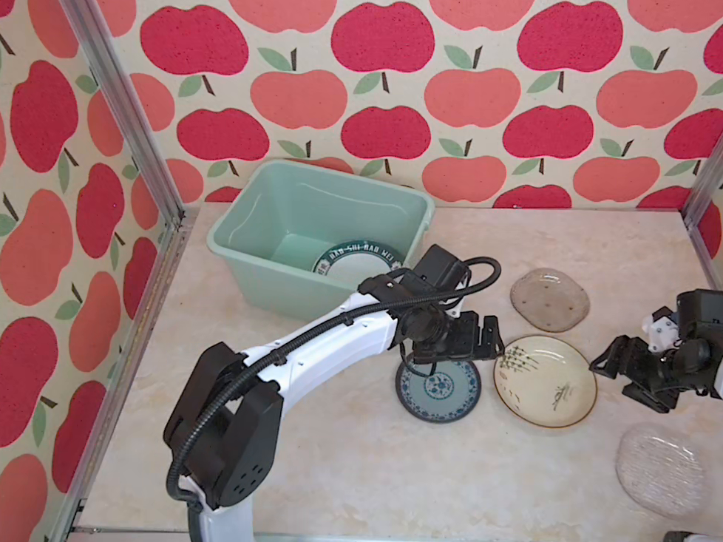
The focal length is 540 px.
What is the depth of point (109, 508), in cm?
83.3
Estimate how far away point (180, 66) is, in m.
1.00
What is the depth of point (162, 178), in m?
1.18
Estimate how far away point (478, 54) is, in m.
1.00
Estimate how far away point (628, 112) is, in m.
1.09
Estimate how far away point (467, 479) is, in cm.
86.1
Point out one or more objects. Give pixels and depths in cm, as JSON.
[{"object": "clear glass textured plate", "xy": [664, 470], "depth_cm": 86.9}]
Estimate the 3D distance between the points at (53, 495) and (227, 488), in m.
0.58
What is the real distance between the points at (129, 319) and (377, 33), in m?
0.74
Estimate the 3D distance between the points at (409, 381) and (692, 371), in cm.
45.9
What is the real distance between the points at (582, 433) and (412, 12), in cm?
77.4
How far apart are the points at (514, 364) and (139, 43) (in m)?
0.89
